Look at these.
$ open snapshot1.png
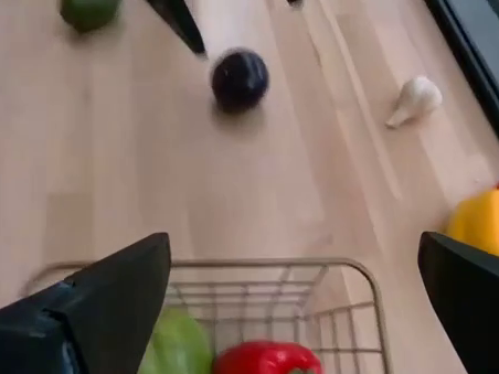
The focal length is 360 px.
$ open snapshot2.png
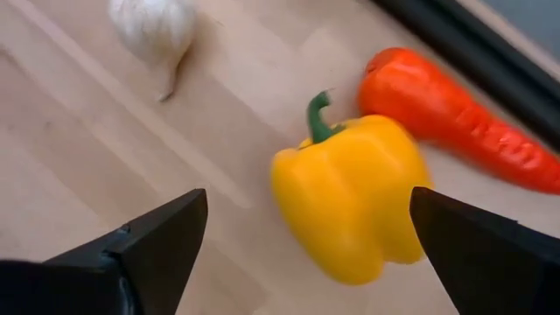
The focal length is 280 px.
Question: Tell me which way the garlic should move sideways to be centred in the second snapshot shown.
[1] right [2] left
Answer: [1]

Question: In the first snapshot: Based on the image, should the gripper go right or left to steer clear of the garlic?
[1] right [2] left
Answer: [2]

